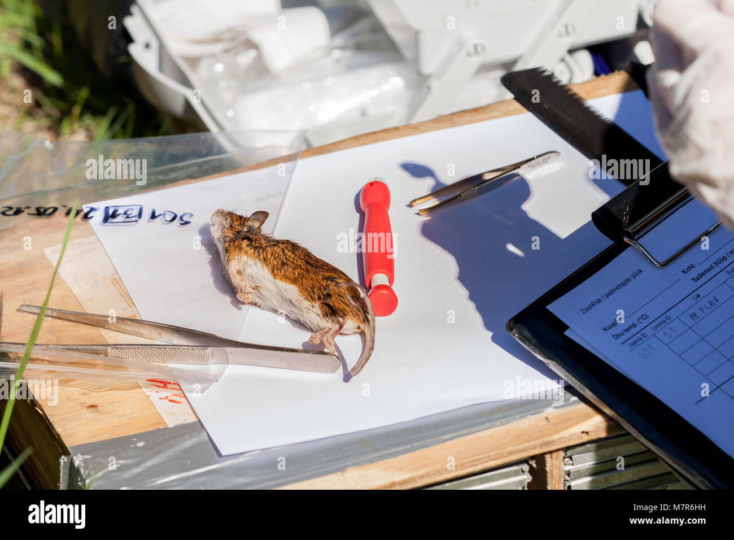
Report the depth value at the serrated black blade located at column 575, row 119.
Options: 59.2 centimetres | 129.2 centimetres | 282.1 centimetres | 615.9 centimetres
59.2 centimetres
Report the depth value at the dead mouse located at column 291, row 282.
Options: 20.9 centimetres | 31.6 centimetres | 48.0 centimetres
48.0 centimetres
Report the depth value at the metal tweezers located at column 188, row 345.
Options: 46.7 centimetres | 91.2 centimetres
46.7 centimetres
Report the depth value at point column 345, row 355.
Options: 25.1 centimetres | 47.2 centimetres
47.2 centimetres
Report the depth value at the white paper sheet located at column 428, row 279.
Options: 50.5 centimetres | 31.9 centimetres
50.5 centimetres
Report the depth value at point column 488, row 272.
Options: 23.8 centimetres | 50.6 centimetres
50.6 centimetres
